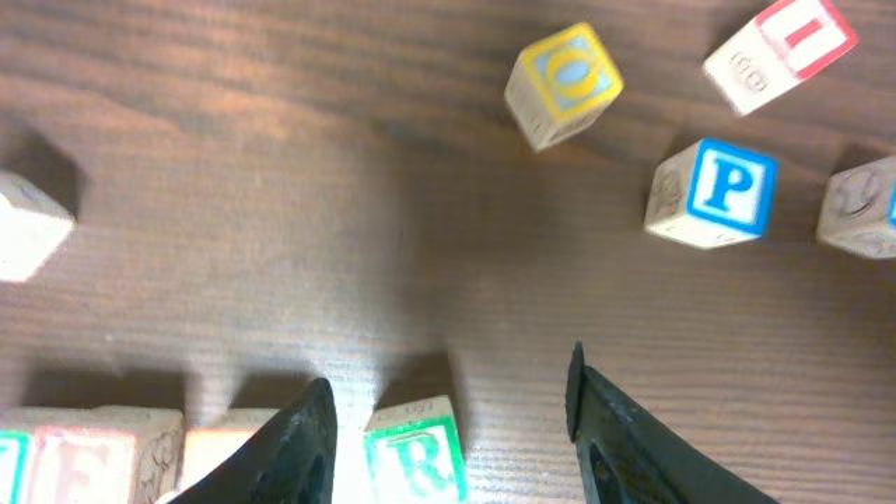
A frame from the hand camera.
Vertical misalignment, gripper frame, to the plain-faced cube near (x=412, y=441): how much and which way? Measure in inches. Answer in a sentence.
Measured in the wrist cam image, the plain-faced cube near (x=412, y=441)'s vertical distance from the end effector's aim line is 1.7 in down.
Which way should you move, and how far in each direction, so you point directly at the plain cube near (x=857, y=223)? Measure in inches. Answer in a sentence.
To line the gripper up with the plain cube near (x=857, y=223), it should move 6.2 in to the right and 0.3 in up.
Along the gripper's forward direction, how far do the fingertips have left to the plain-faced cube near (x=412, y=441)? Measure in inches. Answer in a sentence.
In the pointing direction, the distance still to close between the jaws and the plain-faced cube near (x=412, y=441) is 1.3 in.
